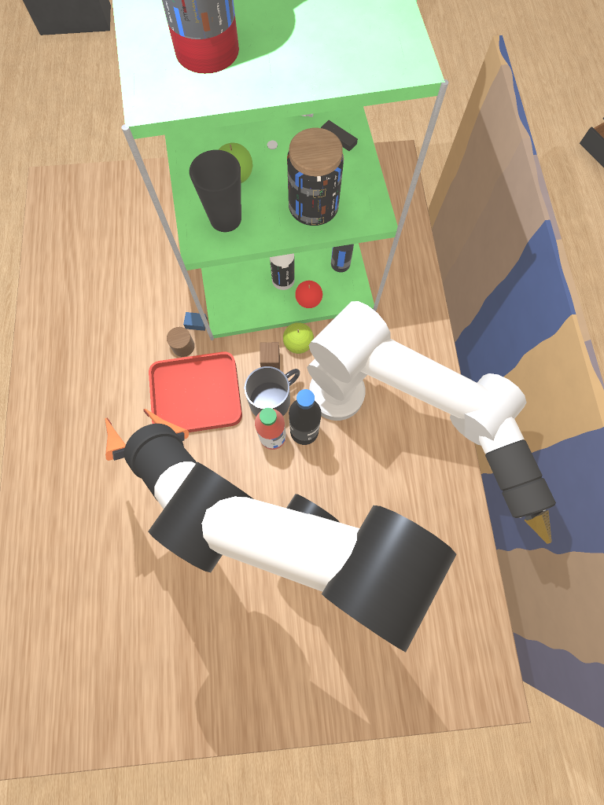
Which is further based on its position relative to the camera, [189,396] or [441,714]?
[189,396]

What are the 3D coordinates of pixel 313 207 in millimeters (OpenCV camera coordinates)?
(18, -312, 781)

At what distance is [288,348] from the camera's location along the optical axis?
104.4 centimetres

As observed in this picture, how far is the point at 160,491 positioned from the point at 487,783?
4.856 feet

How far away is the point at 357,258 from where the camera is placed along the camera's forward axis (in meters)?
1.128

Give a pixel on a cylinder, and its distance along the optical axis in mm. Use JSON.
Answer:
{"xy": [180, 341], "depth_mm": 1031}

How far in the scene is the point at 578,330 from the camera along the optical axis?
82.2cm

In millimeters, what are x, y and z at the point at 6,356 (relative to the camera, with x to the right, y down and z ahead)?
(-1101, -171, 1813)

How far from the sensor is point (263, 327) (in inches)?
42.50

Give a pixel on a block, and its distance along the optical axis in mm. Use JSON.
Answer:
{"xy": [342, 134], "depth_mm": 872}

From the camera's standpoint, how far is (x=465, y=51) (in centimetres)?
227.3

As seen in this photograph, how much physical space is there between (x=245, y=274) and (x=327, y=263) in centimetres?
19.0

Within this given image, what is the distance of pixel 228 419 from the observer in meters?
1.027

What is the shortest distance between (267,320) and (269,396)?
174 millimetres

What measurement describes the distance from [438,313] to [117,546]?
84.3 centimetres

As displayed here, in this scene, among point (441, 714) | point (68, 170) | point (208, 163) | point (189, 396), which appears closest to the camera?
point (208, 163)

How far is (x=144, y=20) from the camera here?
23.37 inches

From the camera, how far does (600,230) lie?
1.986 meters

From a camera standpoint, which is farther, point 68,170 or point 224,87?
point 68,170
